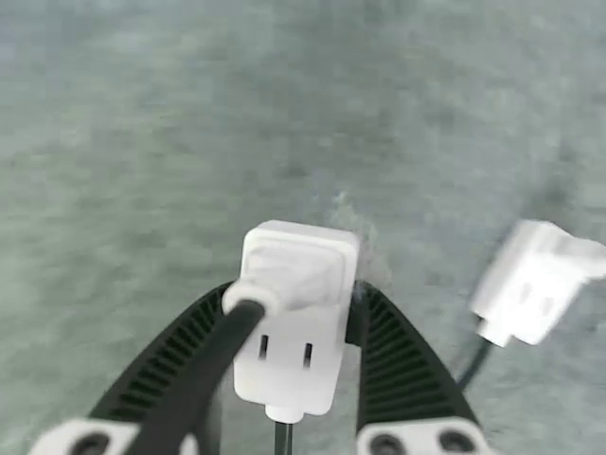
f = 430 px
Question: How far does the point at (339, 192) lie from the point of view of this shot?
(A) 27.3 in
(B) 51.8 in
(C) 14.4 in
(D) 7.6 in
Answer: (D) 7.6 in

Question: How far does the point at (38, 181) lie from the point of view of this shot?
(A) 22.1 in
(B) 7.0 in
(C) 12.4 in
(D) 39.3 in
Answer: (B) 7.0 in

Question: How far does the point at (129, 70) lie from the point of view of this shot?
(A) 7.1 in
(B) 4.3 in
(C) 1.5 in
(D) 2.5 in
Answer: (A) 7.1 in

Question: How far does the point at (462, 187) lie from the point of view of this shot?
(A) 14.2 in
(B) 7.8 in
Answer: (B) 7.8 in

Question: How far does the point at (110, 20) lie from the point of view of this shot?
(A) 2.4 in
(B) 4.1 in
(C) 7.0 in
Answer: (C) 7.0 in

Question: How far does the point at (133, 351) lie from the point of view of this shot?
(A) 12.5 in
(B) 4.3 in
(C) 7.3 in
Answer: (C) 7.3 in

